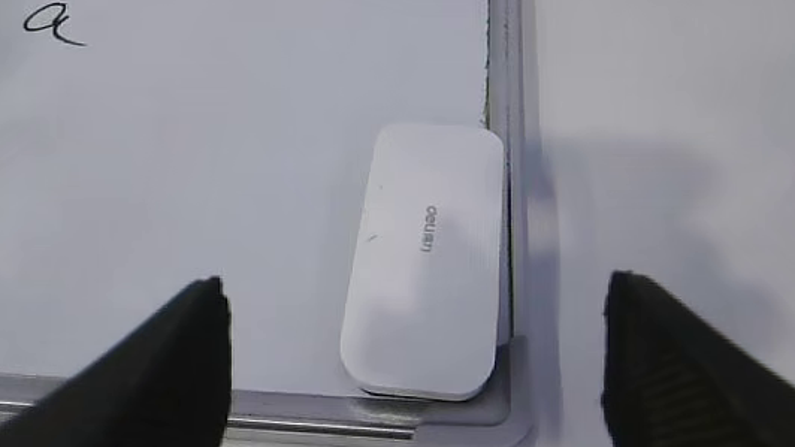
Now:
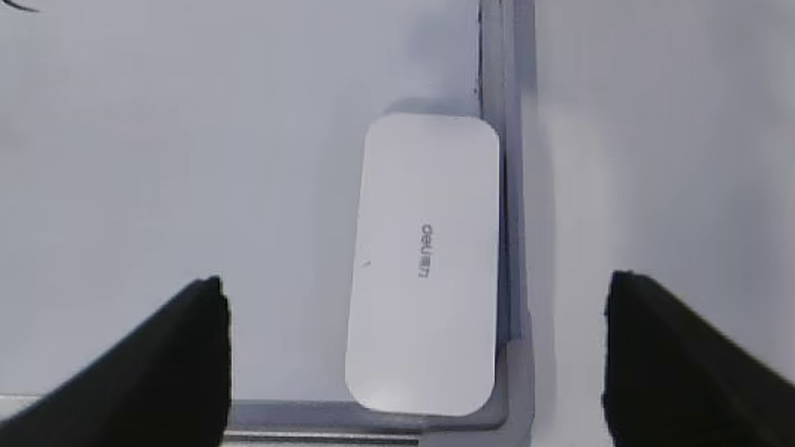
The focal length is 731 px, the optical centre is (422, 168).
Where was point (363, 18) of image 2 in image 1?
[380, 62]
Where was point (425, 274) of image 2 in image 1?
[427, 249]
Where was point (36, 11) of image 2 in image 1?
[83, 45]
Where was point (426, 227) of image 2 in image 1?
[431, 208]
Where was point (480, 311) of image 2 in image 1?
[482, 288]
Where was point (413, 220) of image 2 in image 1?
[418, 201]
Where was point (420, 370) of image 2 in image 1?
[418, 341]
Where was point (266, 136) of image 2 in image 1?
[280, 151]
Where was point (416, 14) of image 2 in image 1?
[428, 60]
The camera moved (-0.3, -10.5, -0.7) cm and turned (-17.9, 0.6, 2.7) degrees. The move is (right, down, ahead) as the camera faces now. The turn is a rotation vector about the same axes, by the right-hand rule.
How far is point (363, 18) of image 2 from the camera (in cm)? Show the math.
Match in image 1: (380, 62)
Lens distortion: small
With the camera's turn undone = (380, 62) rotated by (17.9, -0.6, -2.7) degrees = (356, -188)
Parallax in y = -188 - 18 = -206 px
Pixels from centre = -188 - 168 = -356 px
Depth = (focal length · move down - pixels from centre · move ahead) / parallax = (731 · (-10.5) - (-356) · (-0.7)) / (-206) = (-7675.5 - 249.2) / (-206) = -7924.7 / (-206) = 38.5 cm
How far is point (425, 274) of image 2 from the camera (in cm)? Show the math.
Match in image 1: (427, 249)
Lens distortion: small
With the camera's turn undone = (427, 249) rotated by (17.9, -0.6, -2.7) degrees = (418, 18)
Parallax in y = 18 - 274 = -256 px
Pixels from centre = 18 - 168 = -150 px
Depth = (focal length · move down - pixels from centre · move ahead) / parallax = (731 · (-10.5) - (-150) · (-0.7)) / (-256) = (-7675.5 - 105) / (-256) = -7780.5 / (-256) = 30.4 cm
